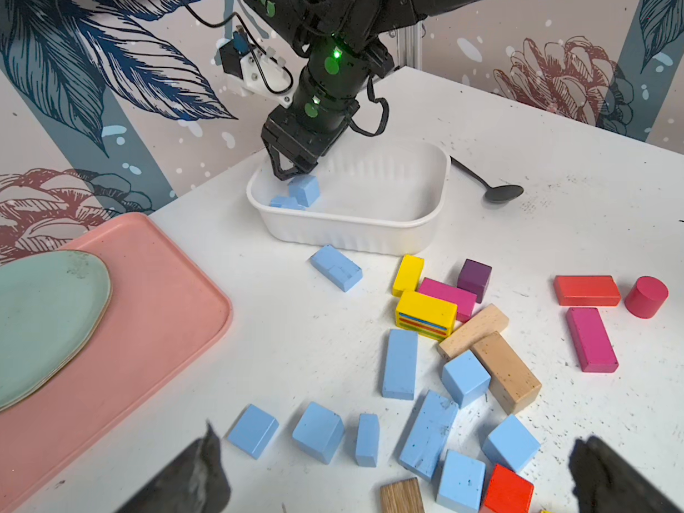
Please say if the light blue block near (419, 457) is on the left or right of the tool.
From what I can see, right.
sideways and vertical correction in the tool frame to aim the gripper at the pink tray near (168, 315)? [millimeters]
Shift 248 mm left and 169 mm down.
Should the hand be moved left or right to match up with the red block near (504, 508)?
Right, as far as I can tell.
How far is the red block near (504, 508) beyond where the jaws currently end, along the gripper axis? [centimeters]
Roughly 9.2 cm ahead of the tips.
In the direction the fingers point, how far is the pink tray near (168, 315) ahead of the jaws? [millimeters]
The pink tray near (168, 315): 272 mm.
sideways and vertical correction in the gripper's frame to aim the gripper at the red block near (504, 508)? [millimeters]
The gripper should go 78 mm right and 188 mm down.
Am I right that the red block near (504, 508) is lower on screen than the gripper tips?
Yes.
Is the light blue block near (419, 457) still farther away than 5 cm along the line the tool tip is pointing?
yes
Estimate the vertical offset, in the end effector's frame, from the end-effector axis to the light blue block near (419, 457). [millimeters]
It's 192 mm down in the gripper's frame.
